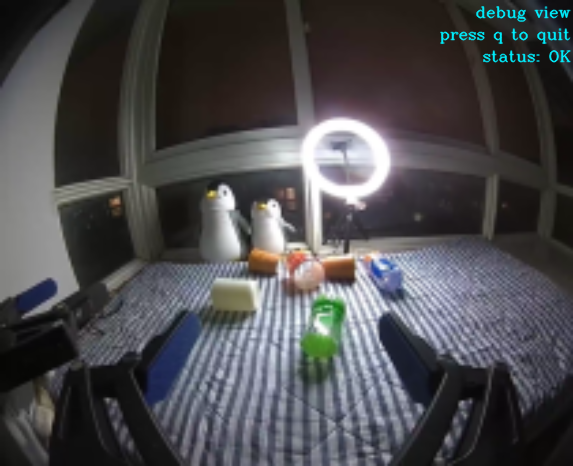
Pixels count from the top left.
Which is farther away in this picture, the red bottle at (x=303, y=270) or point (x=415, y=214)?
Point (x=415, y=214).
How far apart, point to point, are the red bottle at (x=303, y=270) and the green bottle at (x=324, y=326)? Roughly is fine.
22 centimetres.
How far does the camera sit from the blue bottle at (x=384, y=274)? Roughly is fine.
48 centimetres.
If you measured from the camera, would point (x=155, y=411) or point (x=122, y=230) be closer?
Point (x=155, y=411).
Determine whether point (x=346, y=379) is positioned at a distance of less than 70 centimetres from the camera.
Yes.
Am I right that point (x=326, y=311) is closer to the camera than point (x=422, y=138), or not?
Yes.
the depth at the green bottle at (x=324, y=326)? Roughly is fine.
33 centimetres.
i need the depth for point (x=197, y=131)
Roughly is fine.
72 centimetres.
